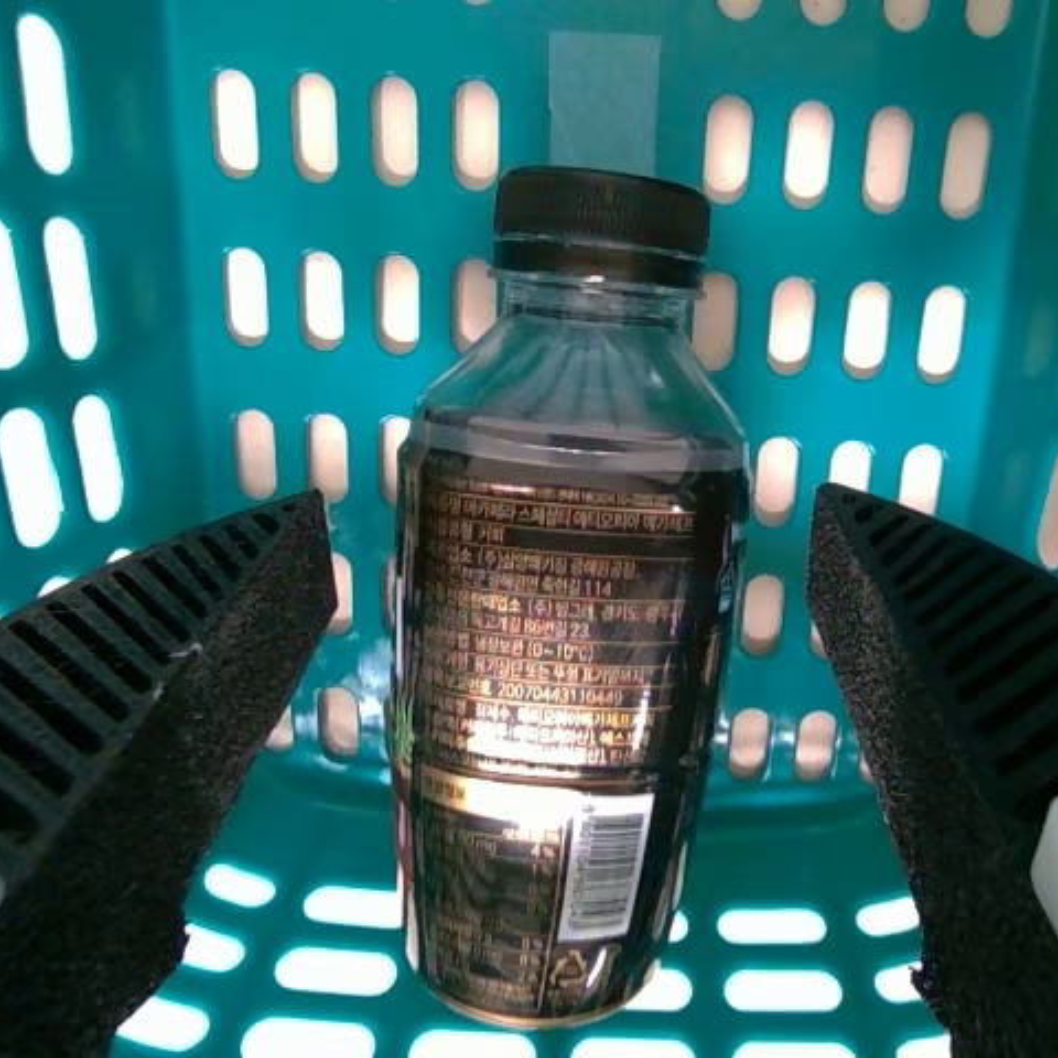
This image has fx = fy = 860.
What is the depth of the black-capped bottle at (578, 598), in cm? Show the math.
True span ≈ 6.1 cm
Edge pixels: (396, 588), (733, 608)
Span in pixels = √((733 − 396)² + (608 − 588)²) = 338 px
Distance = focal length × true span ÷ span in pixels = 860 × 6.1 ÷ 338 = 15.5 cm
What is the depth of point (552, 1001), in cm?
16.8
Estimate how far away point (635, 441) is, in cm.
14.3
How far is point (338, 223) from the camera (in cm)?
19.6
